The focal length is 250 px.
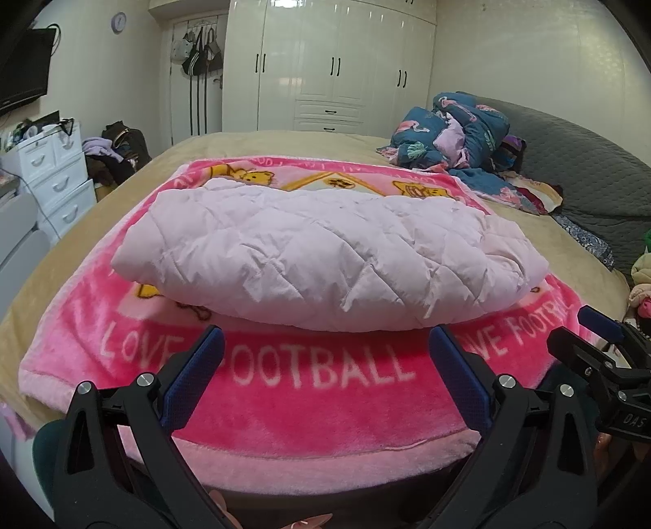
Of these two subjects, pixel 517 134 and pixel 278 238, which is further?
pixel 517 134

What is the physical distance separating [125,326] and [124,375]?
0.075 m

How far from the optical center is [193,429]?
6.72 inches

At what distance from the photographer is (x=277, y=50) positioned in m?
1.900

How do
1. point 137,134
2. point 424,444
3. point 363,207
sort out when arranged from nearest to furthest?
1. point 424,444
2. point 363,207
3. point 137,134

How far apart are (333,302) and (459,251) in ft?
0.570

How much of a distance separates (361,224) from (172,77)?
3.607m

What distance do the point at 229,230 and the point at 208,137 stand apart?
4.902ft

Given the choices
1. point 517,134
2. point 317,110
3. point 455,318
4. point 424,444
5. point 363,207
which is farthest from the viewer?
point 317,110

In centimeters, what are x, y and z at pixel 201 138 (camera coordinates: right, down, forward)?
(-79.2, -77.0, 133.1)

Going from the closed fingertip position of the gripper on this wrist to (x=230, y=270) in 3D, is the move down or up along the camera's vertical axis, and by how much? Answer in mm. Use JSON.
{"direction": "up", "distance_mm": 25}

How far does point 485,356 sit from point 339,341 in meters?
0.199

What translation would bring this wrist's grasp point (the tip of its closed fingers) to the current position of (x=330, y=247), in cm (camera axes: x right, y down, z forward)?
(0.6, -4.7, 11.6)

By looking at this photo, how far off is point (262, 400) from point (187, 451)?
0.313ft

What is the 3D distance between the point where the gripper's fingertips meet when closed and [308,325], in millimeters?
127

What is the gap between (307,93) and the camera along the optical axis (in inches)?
89.40

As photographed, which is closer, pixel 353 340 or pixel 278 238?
pixel 278 238

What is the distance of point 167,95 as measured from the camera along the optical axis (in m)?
2.284

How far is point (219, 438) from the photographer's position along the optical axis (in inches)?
6.72

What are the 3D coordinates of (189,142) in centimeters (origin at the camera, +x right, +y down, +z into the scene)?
(-83.5, -71.6, 125.6)

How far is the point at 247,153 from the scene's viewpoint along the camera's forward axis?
3.342ft

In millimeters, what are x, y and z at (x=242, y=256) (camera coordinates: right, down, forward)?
(-76, -3, 221)

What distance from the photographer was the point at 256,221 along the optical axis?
0.873 ft

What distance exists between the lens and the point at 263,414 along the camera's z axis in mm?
199

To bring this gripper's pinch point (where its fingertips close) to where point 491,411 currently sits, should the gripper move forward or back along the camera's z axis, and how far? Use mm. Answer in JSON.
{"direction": "back", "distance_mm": 74}

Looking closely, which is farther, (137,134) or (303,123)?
(303,123)

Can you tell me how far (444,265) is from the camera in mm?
269
